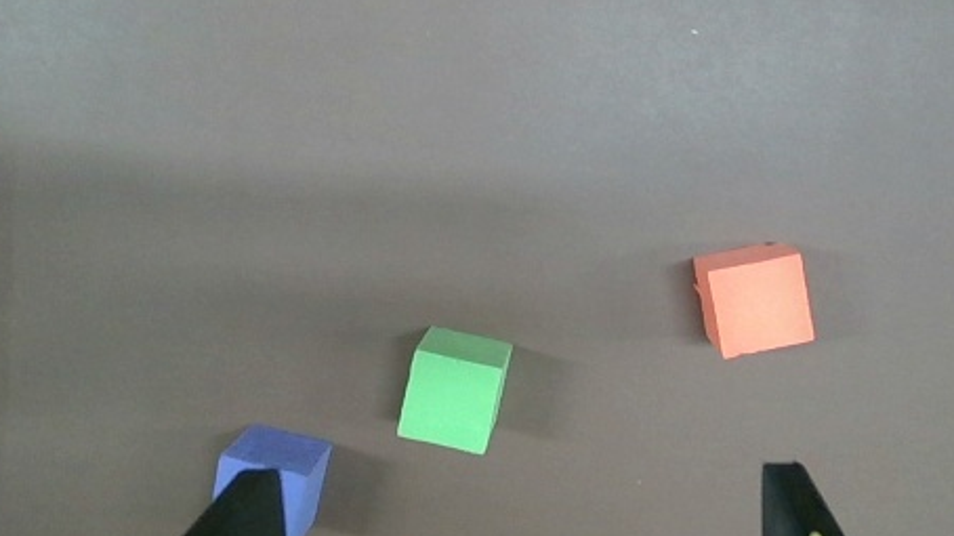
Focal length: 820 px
### After a 180-degree roll of the camera about its lens axis, is the orange cube at (753, 286) pictured to the left or right of the green cube at (459, 370)?
left

### Scanning upward from the bottom edge of the image, which of the orange cube at (753, 286) or the blue block at (301, 459) do you hit last?
the orange cube

### When the green cube at (459, 370) is pulled away from the orange cube at (753, 286), which side of the green cube at (459, 370) goes first, right or left?
left

### If you stood in front of the camera facing into its lens, which hand would be on the side of the blue block at (301, 459): right or left?
right

